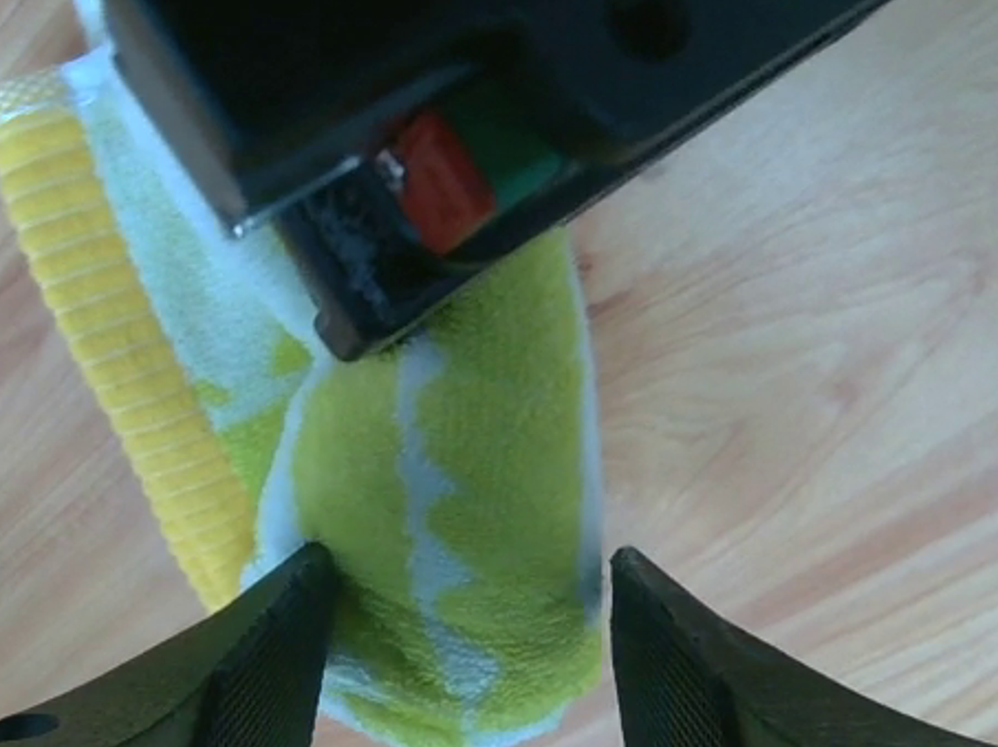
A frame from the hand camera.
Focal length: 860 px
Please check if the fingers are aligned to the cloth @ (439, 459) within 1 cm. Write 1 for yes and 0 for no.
0
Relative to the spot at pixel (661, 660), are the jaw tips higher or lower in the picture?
higher
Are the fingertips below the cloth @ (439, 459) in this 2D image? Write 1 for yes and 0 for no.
1
